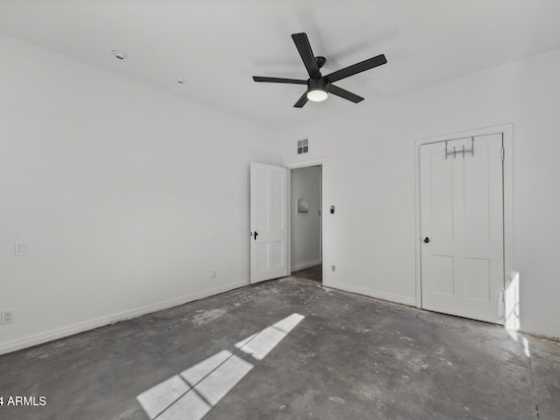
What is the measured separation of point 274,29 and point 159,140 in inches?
86.1

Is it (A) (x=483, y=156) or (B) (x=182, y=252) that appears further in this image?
(B) (x=182, y=252)

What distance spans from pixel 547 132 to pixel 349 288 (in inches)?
124

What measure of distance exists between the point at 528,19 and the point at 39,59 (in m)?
4.72

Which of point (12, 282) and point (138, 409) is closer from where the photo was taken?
point (138, 409)

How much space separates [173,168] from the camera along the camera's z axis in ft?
12.6

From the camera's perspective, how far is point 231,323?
315 centimetres

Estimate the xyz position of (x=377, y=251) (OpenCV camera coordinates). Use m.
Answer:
(1.50, 0.63, 3.93)

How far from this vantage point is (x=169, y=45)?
2713 millimetres

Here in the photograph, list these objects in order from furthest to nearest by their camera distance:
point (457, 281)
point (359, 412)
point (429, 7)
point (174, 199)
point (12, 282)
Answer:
point (174, 199)
point (457, 281)
point (12, 282)
point (429, 7)
point (359, 412)

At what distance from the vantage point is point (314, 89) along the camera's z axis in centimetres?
263

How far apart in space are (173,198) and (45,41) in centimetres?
206

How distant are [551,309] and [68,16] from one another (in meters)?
5.45

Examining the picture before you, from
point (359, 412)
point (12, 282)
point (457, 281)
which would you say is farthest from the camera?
point (457, 281)

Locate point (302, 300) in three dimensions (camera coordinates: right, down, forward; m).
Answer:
(0.34, 1.35, 3.87)

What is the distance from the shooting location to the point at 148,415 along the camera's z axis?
1.76 metres

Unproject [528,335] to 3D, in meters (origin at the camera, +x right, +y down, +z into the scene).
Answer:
(2.64, 1.34, 2.65)

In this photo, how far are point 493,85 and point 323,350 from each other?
3542 mm

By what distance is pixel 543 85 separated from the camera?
2.65 meters

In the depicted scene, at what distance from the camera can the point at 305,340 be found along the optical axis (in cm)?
268

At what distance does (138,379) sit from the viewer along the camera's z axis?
2152 mm

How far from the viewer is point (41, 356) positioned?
2.53m

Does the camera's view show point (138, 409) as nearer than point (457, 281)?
Yes
